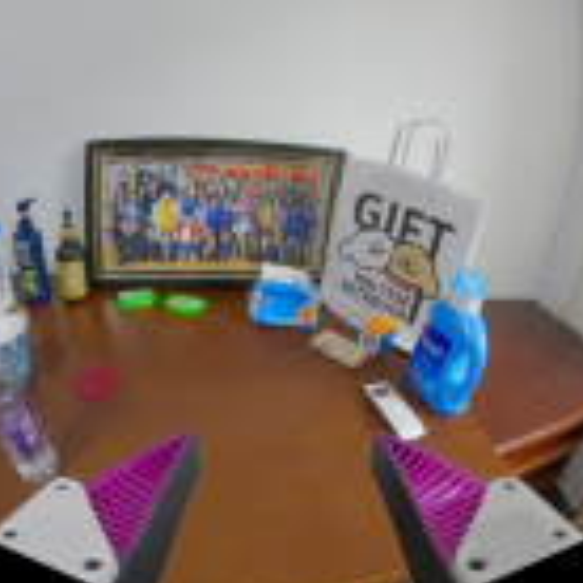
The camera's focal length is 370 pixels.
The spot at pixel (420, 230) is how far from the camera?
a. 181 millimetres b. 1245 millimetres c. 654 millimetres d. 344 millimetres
c. 654 millimetres

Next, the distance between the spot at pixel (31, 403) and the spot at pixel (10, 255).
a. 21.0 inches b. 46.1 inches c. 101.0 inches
a. 21.0 inches

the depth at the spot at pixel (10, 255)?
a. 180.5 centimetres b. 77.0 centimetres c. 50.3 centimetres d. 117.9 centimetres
b. 77.0 centimetres

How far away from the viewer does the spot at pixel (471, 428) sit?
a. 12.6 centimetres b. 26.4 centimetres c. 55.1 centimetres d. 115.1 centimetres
c. 55.1 centimetres

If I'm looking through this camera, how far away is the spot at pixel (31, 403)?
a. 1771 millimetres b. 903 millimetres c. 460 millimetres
c. 460 millimetres

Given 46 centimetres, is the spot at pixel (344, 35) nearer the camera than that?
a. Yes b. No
b. No

